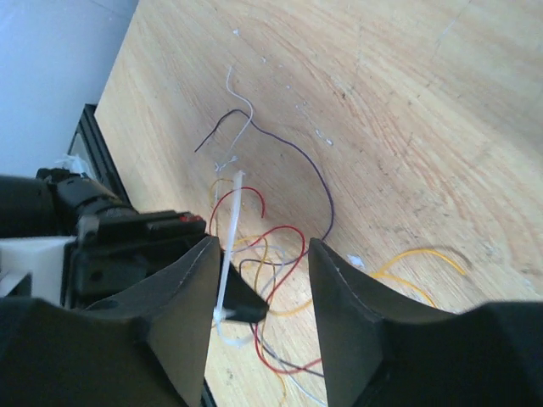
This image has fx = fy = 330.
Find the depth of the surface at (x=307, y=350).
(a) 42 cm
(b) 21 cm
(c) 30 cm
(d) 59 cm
c
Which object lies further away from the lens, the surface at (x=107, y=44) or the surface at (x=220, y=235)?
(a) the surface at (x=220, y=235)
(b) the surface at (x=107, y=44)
b
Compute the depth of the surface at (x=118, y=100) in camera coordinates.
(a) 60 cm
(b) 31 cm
a
